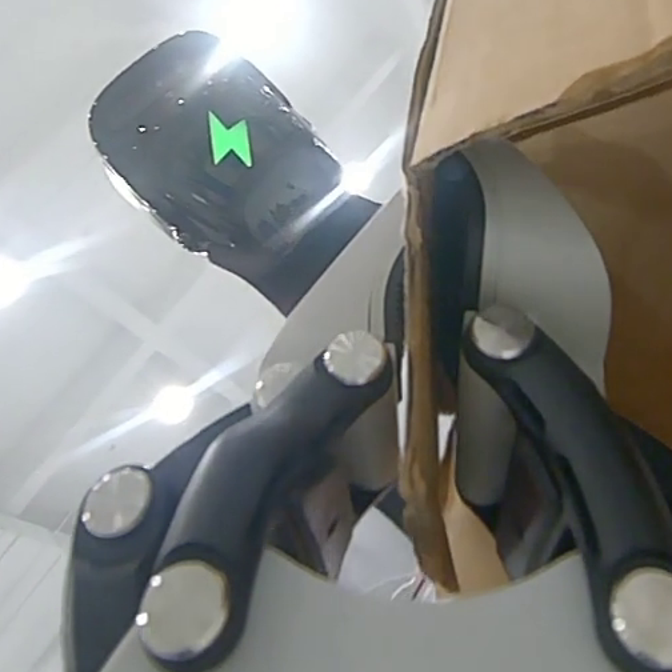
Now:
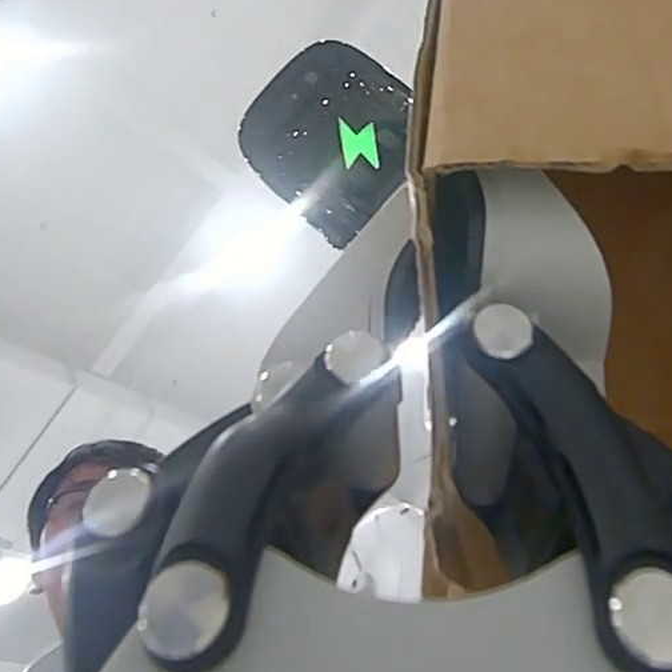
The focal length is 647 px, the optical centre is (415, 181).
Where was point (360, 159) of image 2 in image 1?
[230, 155]
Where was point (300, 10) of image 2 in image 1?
[88, 18]
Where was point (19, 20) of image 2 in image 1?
out of view
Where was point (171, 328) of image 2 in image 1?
out of view
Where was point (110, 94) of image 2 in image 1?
out of view
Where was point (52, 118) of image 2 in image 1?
out of view
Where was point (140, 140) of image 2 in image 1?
out of view
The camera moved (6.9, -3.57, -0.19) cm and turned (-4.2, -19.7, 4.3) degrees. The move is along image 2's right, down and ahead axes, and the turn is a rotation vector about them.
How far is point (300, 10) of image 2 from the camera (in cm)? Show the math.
In image 1: (88, 18)
Lens distortion: too large to triangulate
Depth ≈ 363.6 cm
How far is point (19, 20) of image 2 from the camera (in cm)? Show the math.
In image 1: out of view, so can't triangulate
Depth ≈ 315.4 cm
